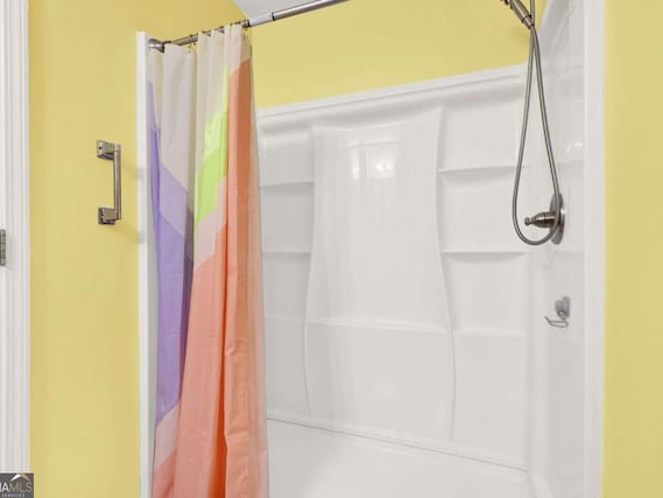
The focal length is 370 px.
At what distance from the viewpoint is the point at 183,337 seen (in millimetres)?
1252

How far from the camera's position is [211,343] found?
115cm

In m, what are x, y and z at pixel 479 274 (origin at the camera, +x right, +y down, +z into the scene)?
(0.66, 0.11, 1.67)

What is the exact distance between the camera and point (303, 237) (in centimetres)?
201

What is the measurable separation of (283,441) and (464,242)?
1.30m

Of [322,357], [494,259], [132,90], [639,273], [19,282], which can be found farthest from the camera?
[322,357]

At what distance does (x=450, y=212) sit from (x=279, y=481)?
137 cm

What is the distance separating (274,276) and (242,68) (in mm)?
1155

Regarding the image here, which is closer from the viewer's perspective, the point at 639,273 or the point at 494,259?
the point at 639,273

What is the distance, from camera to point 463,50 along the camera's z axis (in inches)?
64.2

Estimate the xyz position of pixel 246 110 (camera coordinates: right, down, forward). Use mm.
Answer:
(-274, -447, 1205)

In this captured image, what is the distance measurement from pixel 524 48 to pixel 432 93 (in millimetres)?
393

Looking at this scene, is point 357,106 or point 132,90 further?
point 357,106

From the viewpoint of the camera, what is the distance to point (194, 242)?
1.24 meters

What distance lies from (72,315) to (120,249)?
247 mm

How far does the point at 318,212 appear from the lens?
194 cm

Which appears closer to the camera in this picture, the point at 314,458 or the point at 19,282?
the point at 19,282

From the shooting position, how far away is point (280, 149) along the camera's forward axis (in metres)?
2.03

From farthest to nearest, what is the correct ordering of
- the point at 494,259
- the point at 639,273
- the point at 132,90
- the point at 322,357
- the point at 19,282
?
the point at 322,357 > the point at 494,259 > the point at 132,90 > the point at 19,282 > the point at 639,273

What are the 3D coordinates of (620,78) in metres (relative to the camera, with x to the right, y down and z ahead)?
(0.56, -0.33, 0.72)

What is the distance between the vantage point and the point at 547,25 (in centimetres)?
126

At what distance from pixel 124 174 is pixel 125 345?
1.85ft

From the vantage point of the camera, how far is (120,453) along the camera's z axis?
1196mm
